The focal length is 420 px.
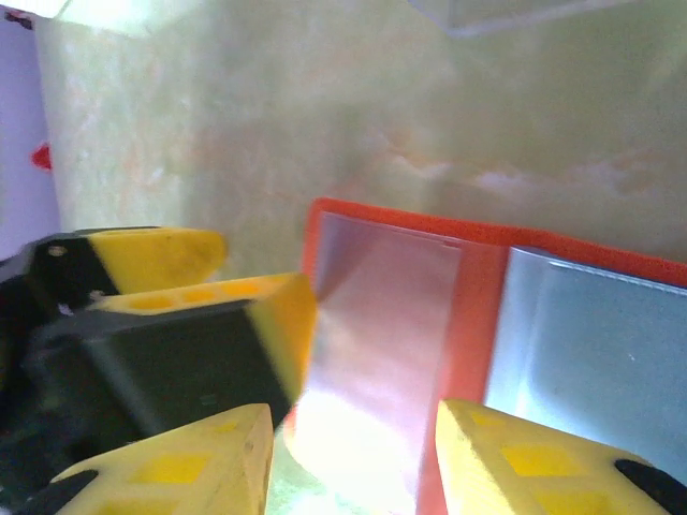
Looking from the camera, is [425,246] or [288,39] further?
[288,39]

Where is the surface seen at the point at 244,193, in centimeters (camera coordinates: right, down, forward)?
(-5.0, -3.1, 20.3)

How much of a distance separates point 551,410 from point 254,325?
0.079 meters

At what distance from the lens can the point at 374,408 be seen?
0.158 meters

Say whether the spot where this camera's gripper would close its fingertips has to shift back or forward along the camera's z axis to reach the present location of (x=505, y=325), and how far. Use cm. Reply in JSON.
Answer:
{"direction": "forward", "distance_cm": 2.0}

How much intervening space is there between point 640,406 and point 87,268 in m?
0.207

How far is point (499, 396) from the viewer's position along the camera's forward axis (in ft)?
0.383

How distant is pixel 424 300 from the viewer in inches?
5.37

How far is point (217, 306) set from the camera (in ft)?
0.346

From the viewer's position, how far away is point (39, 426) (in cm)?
10.1

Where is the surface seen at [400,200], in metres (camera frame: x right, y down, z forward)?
(0.018, -0.019, 0.138)

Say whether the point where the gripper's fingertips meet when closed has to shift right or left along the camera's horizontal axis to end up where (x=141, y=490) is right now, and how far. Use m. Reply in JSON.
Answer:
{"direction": "left", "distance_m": 0.031}

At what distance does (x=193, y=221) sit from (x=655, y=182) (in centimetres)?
22.0

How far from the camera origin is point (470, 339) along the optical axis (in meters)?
0.124

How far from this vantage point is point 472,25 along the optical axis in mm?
113

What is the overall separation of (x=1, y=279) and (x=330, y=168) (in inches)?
4.63

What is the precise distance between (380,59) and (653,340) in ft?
0.362

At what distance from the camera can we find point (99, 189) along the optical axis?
1.197 ft

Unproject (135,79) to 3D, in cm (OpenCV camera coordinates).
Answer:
(-14.2, -12.0, 27.9)

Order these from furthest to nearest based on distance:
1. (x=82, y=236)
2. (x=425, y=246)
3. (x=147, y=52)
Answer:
1. (x=147, y=52)
2. (x=82, y=236)
3. (x=425, y=246)

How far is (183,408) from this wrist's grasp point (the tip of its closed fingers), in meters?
0.041

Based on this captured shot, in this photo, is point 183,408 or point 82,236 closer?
point 183,408

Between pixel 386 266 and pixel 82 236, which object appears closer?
pixel 386 266

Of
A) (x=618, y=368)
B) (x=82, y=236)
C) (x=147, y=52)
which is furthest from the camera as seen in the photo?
(x=147, y=52)

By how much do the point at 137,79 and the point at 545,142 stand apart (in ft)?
0.888

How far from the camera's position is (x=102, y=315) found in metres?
0.099

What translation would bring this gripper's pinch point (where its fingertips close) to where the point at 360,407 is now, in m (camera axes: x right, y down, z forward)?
(0.004, 0.022, 0.071)
